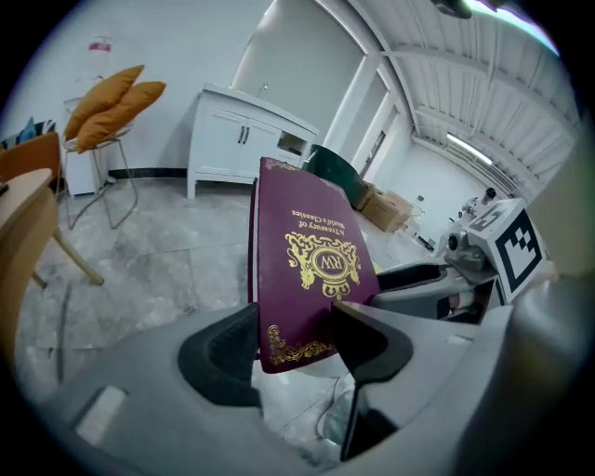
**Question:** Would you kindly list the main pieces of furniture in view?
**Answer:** Wooden table, chairs, white cabinet

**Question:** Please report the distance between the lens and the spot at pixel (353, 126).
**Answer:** I'd say 1.932m.

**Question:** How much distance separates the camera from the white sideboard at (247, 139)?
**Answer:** Somewhere near 0.839m.

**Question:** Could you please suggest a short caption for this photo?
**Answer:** A gripper holding a hardback book indoors

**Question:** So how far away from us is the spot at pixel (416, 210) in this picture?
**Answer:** About 3.228m.

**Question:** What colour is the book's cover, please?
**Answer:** Dark purple or maroon, with gold decoration

